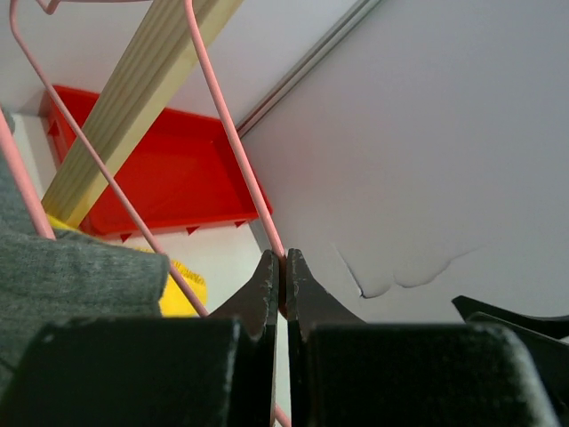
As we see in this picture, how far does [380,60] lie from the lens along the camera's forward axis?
76.6cm

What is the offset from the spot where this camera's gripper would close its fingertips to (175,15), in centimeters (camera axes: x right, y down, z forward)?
(-6.9, -14.3, 7.0)

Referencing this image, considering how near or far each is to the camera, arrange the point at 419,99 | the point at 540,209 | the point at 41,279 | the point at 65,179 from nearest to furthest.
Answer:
the point at 41,279, the point at 65,179, the point at 540,209, the point at 419,99

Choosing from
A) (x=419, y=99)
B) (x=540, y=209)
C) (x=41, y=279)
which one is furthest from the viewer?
(x=419, y=99)

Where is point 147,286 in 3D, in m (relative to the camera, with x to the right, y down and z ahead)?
(-0.049, 0.026, 0.120)

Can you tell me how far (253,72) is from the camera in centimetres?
82.3

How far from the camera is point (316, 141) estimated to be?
87.3 cm

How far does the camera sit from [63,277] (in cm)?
10.0

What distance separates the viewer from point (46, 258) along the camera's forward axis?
98 mm

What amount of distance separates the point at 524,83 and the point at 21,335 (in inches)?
30.09

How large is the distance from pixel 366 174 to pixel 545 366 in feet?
1.91

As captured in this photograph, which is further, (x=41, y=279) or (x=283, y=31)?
(x=283, y=31)

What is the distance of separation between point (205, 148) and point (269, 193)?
214mm

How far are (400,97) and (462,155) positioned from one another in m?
0.18

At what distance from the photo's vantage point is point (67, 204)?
33.3 cm

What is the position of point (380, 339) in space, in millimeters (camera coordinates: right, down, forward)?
(9, 12, 32)

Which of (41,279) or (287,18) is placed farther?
(287,18)

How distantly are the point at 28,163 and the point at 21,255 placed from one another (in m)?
0.62

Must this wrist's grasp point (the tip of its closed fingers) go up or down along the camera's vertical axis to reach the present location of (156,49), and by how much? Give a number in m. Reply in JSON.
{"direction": "up", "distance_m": 0.128}

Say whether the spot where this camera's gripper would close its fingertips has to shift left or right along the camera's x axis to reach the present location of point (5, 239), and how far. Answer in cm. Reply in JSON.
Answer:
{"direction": "left", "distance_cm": 7.8}

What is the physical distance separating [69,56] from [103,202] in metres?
0.25

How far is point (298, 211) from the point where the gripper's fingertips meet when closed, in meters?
0.76

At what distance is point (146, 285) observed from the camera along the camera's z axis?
0.392 feet

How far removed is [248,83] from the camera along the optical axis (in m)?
0.85

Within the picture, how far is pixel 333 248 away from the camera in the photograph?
85.5cm

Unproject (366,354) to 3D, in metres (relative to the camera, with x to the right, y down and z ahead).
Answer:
(0.007, 0.013, 0.032)

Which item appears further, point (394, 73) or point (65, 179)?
point (394, 73)
